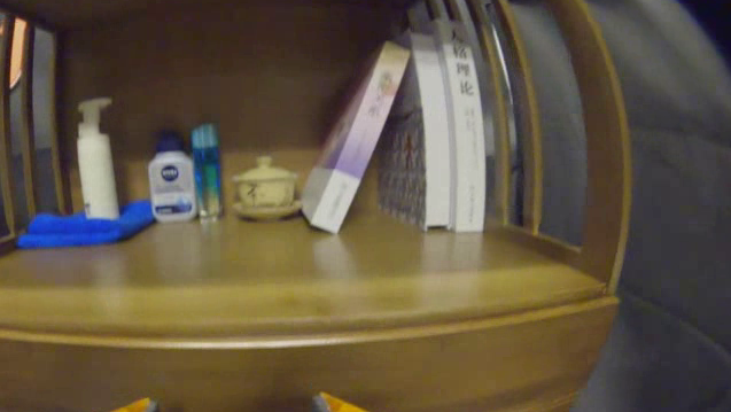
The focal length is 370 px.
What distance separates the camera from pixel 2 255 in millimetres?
241

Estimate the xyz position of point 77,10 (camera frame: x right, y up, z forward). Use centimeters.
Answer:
(-33.9, 33.6, 32.0)

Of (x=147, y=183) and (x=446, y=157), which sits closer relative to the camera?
(x=446, y=157)

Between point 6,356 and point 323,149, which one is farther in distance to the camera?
point 323,149

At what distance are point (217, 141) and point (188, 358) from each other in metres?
0.37

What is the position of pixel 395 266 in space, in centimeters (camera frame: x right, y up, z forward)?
(2.3, -4.9, 26.6)

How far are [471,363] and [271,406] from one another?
0.379 ft

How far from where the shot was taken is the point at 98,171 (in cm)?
36.4

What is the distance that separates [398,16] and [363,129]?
30.8 centimetres

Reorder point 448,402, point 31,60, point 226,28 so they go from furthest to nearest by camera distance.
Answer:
point 226,28, point 31,60, point 448,402

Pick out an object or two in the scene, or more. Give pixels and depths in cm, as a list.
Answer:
- lidded cup [266,187]: 42.3 cm
- pump bottle [95,161]: 36.2 cm
- blue cloth [83,227]: 30.4 cm

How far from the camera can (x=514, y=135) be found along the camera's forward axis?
1.187 ft

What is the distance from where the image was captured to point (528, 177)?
1.081 feet

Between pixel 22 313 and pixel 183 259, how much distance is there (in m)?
0.14

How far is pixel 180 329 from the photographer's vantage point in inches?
5.95

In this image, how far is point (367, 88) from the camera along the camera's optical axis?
14.64 inches

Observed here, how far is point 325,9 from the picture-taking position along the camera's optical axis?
0.49m

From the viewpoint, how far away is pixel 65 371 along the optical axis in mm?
124
